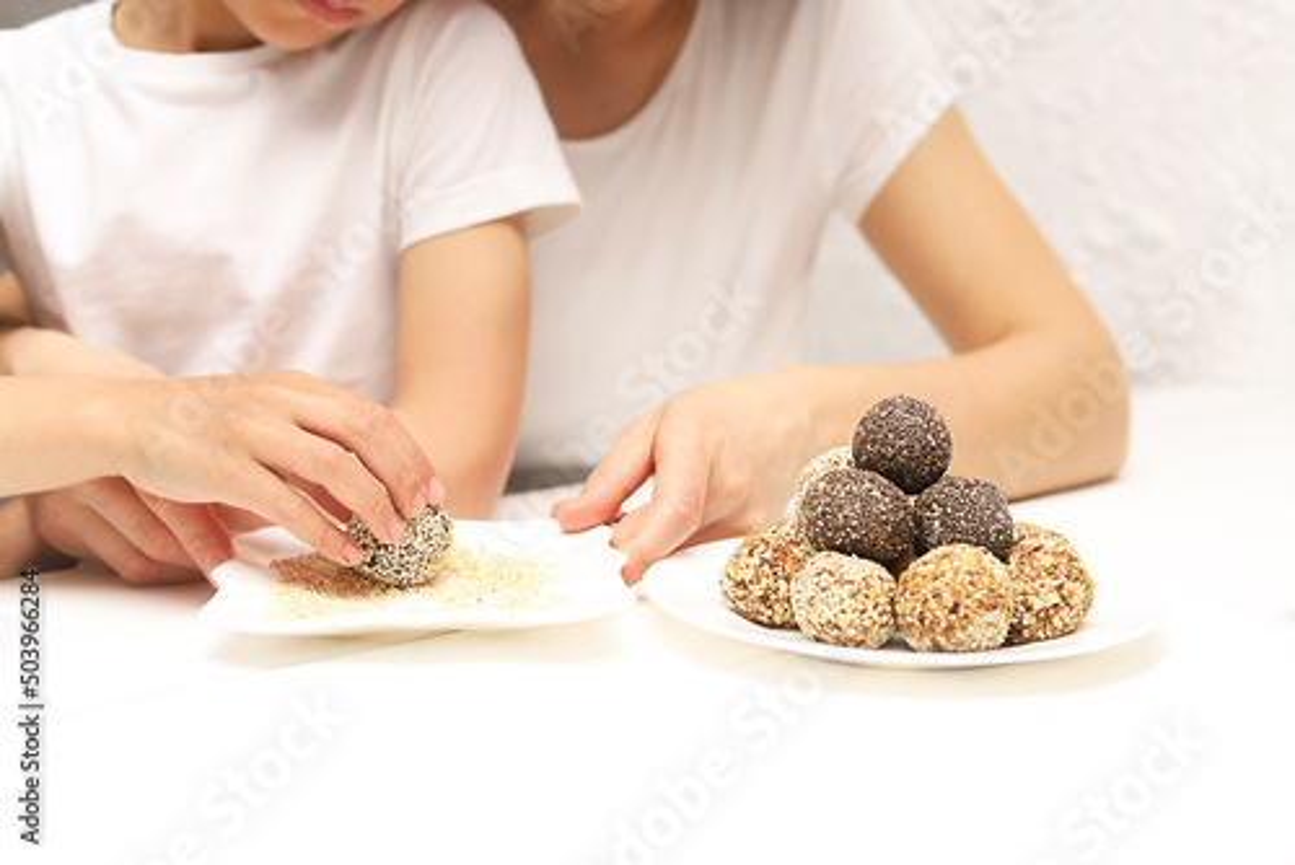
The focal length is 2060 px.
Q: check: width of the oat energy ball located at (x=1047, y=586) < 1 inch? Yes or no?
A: No
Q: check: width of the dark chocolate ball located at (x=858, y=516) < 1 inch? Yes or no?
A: No
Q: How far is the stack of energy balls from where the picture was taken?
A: 32.2 inches
